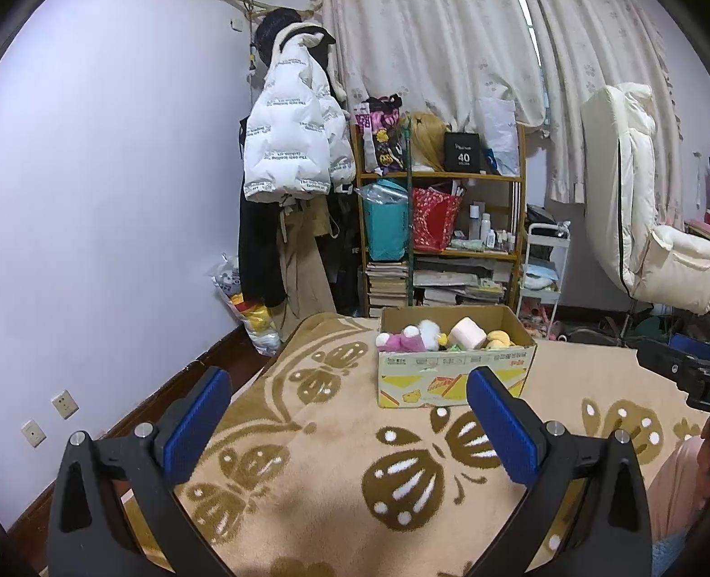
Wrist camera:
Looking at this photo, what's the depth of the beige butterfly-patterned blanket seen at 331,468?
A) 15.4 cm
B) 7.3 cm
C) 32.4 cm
C
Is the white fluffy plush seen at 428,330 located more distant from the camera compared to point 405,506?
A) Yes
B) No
A
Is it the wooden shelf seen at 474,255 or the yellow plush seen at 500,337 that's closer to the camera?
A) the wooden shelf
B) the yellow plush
B
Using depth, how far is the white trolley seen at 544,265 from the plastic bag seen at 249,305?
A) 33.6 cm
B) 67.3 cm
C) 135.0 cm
C
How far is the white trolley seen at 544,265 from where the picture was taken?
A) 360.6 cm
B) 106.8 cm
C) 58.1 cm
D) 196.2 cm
B
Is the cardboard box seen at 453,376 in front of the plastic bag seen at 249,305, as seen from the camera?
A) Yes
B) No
A
